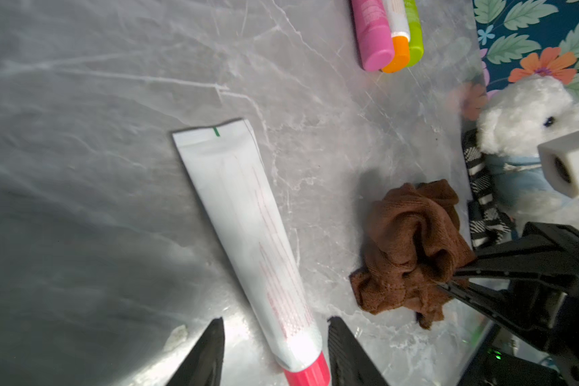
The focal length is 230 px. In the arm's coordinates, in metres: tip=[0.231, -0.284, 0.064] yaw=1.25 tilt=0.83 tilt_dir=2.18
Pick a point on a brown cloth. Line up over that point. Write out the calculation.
Brown cloth: pixel (416, 248)
Going straight down, the gripper lands at: (233, 299)
Gap right in the image ≈ 0.138 m
Gap up in the image ≈ 0.027 m
Image right, in the arm's axes = (cos(yaw), sin(yaw)) = (cos(1.25), sin(1.25)) = (0.315, 0.949)
Image up, in the arm's axes = (-sin(yaw), cos(yaw)) = (-0.949, 0.315)
Move = gap right * image right + gap up * image up = 0.138 * (0.315, 0.949) + 0.027 * (-0.949, 0.315) = (0.018, 0.139) m
Target = tip + move = (0.231, -0.284) + (0.018, 0.139) = (0.249, -0.145) m
Length of the move = sqrt(0.018^2 + 0.139^2) = 0.140 m
Already lined up (within 0.02 m)? 0.140 >= 0.02, so no
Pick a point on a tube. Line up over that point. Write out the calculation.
Tube: pixel (376, 49)
Going straight down, the gripper lands at: (233, 299)
Gap right in the image ≈ 0.118 m
Gap up in the image ≈ 0.195 m
Image right, in the arm's axes = (cos(yaw), sin(yaw)) = (cos(1.25), sin(1.25)) = (0.315, 0.949)
Image up, in the arm's axes = (-sin(yaw), cos(yaw)) = (-0.949, 0.315)
Move = gap right * image right + gap up * image up = 0.118 * (0.315, 0.949) + 0.195 * (-0.949, 0.315) = (-0.148, 0.173) m
Target = tip + move = (0.231, -0.284) + (-0.148, 0.173) = (0.083, -0.111) m
Length of the move = sqrt((-0.148)^2 + 0.173^2) = 0.228 m
Already lined up (within 0.02 m)? 0.228 >= 0.02, so no
